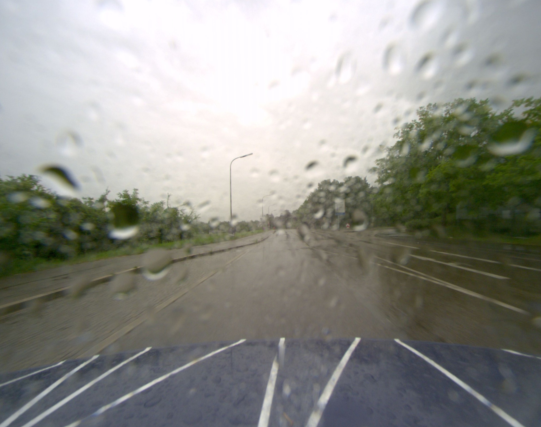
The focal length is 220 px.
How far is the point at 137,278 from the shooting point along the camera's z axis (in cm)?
806

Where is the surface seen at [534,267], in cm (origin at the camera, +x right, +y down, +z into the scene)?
(788, 162, 610)

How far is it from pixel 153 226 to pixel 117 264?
31.2ft

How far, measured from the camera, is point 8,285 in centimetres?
667

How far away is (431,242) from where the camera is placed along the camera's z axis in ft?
45.1

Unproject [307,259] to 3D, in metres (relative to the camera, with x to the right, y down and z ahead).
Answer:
(1.59, 1.97, 9.34)

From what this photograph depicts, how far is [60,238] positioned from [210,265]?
9.17 m

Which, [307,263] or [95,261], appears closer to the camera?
[307,263]

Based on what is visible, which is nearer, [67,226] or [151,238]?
[67,226]

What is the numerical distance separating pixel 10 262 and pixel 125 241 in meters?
7.52

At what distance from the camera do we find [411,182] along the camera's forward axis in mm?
21333

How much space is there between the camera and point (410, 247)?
39.2 ft

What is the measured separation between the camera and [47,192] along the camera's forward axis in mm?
12788

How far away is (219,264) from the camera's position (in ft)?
32.6

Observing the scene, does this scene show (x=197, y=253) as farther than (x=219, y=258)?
Yes

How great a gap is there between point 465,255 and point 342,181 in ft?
230

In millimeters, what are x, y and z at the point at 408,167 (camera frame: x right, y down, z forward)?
(14499, -4814, 22788)

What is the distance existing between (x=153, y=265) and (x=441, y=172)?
61.8 feet

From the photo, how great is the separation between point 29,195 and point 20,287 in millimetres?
8088

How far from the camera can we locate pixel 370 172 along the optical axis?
2291cm

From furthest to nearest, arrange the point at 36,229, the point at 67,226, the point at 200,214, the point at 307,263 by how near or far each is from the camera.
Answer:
the point at 200,214, the point at 67,226, the point at 36,229, the point at 307,263

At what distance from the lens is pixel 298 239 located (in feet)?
68.7

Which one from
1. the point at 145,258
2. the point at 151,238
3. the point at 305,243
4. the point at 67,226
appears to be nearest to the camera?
the point at 145,258
